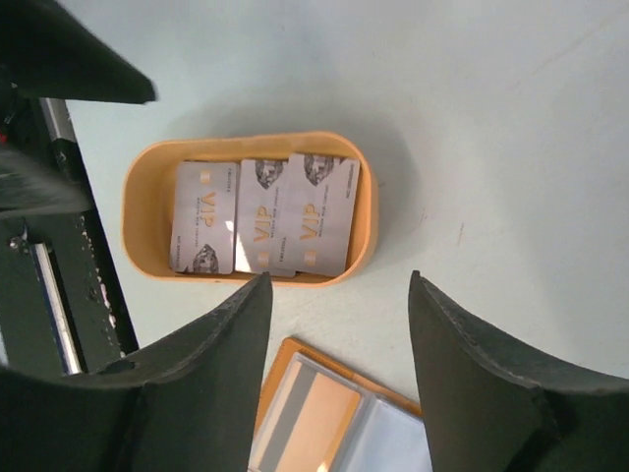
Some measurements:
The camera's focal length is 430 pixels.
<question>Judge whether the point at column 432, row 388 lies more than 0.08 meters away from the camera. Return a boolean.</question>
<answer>true</answer>
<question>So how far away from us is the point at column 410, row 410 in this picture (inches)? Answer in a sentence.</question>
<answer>Looking through the camera, the point at column 410, row 410 is about 11.4 inches away.</answer>
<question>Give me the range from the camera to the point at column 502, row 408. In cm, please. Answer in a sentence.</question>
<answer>Along the camera's viewing axis, the point at column 502, row 408 is 6.2 centimeters out.</answer>
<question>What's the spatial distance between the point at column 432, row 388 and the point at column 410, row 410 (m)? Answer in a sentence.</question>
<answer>The distance of the point at column 432, row 388 from the point at column 410, row 410 is about 0.203 meters.</answer>
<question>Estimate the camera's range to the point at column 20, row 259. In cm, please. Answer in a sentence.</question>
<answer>The z-distance from the camera to the point at column 20, row 259 is 40.8 centimeters.</answer>
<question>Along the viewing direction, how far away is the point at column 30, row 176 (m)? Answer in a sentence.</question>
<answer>The z-distance from the camera to the point at column 30, row 176 is 0.178 meters.</answer>
